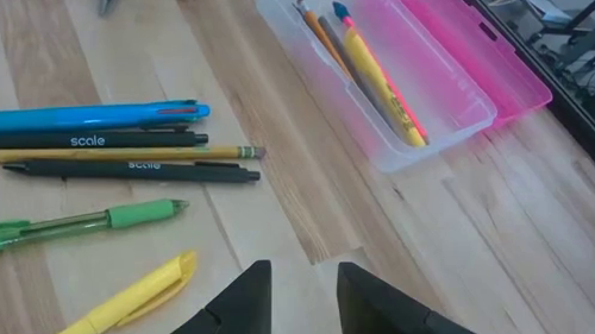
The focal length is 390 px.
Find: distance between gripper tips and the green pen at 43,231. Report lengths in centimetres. 15.1 centimetres
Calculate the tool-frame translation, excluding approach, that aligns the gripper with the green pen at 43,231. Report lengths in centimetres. 12.5 centimetres to the left / 2.3 centimetres down
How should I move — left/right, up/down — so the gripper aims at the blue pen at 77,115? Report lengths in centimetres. 12.4 centimetres to the left / 2.8 centimetres up
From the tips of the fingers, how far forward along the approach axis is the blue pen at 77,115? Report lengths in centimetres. 13.8 centimetres
